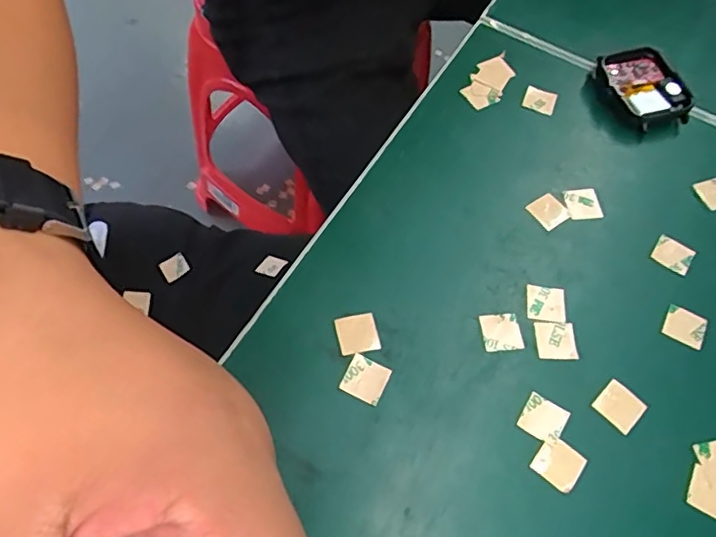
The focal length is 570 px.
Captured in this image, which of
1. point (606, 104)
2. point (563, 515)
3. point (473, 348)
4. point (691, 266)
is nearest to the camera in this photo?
point (563, 515)

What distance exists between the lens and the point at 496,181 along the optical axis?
0.26m

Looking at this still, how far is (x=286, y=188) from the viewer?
1104 millimetres

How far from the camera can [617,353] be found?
22.2cm

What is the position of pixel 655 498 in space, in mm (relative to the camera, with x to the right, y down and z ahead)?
(104, 80, 199)

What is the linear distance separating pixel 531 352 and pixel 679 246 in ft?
0.29

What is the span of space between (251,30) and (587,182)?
0.44 metres

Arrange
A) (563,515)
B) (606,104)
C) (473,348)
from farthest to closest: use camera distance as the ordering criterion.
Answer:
(606,104) > (473,348) > (563,515)

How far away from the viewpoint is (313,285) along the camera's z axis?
0.751 feet

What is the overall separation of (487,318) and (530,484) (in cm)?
6.2

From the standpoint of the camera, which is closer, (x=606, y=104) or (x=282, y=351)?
(x=282, y=351)

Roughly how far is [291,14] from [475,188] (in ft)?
1.26

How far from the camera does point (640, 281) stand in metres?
0.24

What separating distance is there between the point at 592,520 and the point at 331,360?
0.10 m

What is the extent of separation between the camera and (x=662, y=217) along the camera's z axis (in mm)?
258

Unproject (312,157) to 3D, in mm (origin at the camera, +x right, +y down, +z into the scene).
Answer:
(-48, -116, 593)

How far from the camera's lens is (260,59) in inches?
23.21

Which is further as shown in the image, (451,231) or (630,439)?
(451,231)

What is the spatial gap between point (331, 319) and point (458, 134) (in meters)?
0.12

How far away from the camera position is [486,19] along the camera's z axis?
310 mm

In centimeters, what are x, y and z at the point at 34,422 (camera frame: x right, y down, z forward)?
(-6.7, 3.2, 11.9)

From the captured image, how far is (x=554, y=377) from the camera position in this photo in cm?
21.6

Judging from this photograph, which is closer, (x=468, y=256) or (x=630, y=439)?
(x=630, y=439)
